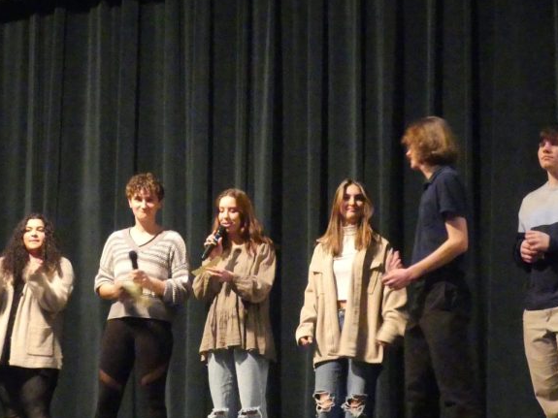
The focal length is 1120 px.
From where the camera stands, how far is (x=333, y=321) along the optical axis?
4545 millimetres

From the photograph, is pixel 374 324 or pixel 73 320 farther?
pixel 73 320

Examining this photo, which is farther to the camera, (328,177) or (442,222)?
(328,177)

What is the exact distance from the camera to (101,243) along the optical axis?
6.49 meters

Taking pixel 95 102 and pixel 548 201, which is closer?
pixel 548 201

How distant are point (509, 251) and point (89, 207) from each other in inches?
97.9

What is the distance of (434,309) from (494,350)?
1302mm

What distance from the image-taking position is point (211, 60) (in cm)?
637

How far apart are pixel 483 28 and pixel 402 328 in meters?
1.91

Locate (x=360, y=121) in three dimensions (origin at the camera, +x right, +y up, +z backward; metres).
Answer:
(0.42, 0.45, -5.85)

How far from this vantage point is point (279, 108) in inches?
242

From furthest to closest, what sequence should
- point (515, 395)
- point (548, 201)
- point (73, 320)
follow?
1. point (73, 320)
2. point (515, 395)
3. point (548, 201)

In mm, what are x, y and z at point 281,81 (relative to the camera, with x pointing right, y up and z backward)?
(16, 700, -6176)

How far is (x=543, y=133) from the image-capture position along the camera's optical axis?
13.9ft

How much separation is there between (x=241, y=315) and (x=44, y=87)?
109 inches

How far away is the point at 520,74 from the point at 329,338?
6.04 ft

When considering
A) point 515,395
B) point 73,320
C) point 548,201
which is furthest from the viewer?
point 73,320

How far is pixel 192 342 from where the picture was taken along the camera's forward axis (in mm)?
6066

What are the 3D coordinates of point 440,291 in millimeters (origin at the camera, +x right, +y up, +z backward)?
(599, -307, -4187)

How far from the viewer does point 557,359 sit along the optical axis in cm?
414

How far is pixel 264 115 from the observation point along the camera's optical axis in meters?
6.09

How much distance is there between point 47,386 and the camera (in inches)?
198

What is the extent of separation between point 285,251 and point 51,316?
142 centimetres
